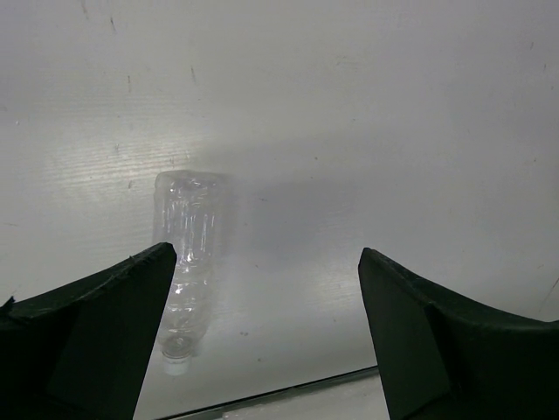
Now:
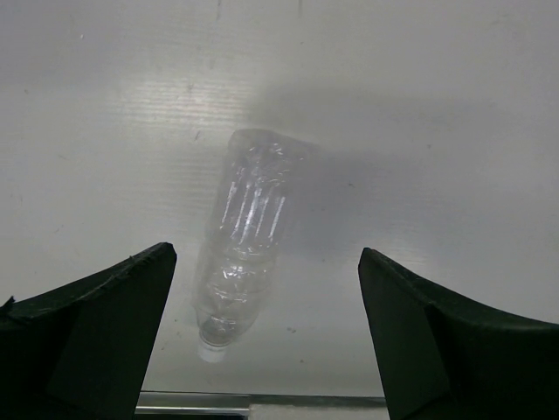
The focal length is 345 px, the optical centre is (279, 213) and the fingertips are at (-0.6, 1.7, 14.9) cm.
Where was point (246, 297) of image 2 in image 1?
[194, 305]
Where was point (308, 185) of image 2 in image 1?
[224, 202]
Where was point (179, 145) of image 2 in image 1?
[116, 195]
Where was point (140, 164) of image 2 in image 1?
[83, 216]
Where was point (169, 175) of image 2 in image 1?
[111, 222]
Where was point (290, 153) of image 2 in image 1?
[204, 182]
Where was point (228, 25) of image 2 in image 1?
[139, 96]
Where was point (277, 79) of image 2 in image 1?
[186, 129]
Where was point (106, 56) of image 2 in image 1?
[41, 134]
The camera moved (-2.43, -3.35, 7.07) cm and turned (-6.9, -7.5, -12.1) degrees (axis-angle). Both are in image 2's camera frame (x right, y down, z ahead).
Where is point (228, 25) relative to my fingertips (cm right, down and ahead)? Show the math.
Same point in image 1: (139, 96)
Lens distortion: small, but the parallax is too slight for a reliable depth
Estimated depth ≈ 26.7 cm
Right of the camera ≈ -4.0 cm
Down from the camera ≈ -14.7 cm
From the fingertips = (right, down, depth) − fingertips = (-4.0, -14.7, 26.7) − (-0.6, 1.7, 14.9) = (-3.4, -16.4, 11.8) cm
If I closed now, would that point be between the fingertips? no
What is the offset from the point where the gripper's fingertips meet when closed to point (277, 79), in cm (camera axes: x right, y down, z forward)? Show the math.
Same point in image 1: (186, 129)
Lens distortion: small
Corrected for the turn = (186, 129) rotated by (6.9, 7.5, 12.1) degrees = (254, 73)
Shift in x = 254 − 277 = -23 px
Pixels from centre = 254 − 279 = -25 px
Depth = (focal length × move right − pixels from centre × move ahead) / shift = (345 × (-2.43) − (-25) × 7.07) / (-23) = (-838.35 − (-176.75)) / (-23) = -661.6 / (-23) = 28.8 cm
Right of the camera = (x − centre x) × depth / focal length = (277 − 279) × 28.8 / 345 = -0.2 cm
Down from the camera = (y − centre y) × depth / focal length = (79 − 213) × 28.8 / 345 = -11.2 cm
From the fingertips = (right, down, depth) − fingertips = (-0.2, -11.2, 28.8) − (-0.6, 1.7, 14.9) = (0.4, -12.9, 13.9) cm
If I closed now, would that point be between the fingertips? no
